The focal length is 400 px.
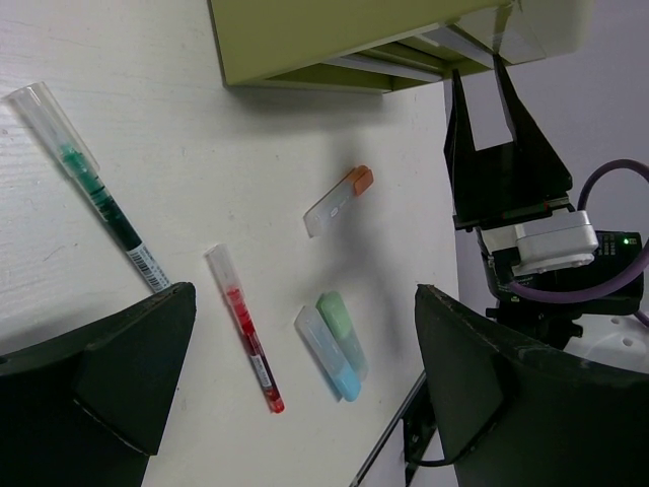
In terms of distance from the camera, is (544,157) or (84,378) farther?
(544,157)

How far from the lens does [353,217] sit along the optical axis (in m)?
0.419

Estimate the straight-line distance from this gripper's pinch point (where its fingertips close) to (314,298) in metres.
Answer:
0.210

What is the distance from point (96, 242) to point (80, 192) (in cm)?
2.5

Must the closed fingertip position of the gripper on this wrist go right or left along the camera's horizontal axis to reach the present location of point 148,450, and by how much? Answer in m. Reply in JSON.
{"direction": "left", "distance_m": 0.042}

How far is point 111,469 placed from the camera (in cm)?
9.2

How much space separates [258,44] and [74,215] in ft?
0.475

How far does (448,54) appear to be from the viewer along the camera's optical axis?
14.52 inches

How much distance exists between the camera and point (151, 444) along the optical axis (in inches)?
4.44

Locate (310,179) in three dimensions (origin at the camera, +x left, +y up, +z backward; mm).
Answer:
(5, 60, -351)

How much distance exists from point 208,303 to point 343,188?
187 mm

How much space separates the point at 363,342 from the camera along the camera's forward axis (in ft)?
1.438

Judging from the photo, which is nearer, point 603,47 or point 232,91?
point 232,91

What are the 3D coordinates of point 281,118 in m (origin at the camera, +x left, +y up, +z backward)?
(0.028, 0.103, -0.317)

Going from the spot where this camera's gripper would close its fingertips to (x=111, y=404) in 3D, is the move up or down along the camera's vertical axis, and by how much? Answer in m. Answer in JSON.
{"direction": "down", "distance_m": 0.020}

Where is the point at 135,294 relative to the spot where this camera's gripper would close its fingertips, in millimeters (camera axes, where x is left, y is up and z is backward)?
(91, -8, -62)

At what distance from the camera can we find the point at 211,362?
255mm

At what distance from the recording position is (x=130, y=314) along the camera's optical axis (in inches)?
4.29

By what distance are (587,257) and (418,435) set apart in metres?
0.424

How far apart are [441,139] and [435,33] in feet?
1.650

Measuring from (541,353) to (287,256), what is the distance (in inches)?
9.92

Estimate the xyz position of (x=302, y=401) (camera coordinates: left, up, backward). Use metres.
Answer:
(0.012, -0.132, -0.342)

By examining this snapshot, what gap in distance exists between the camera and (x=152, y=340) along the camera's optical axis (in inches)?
4.46

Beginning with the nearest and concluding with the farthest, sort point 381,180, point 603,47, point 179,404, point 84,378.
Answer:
point 84,378
point 179,404
point 381,180
point 603,47

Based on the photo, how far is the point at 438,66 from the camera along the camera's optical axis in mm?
403

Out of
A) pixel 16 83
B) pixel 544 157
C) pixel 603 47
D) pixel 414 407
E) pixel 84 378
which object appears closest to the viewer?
pixel 84 378

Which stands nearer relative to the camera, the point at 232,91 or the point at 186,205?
the point at 186,205
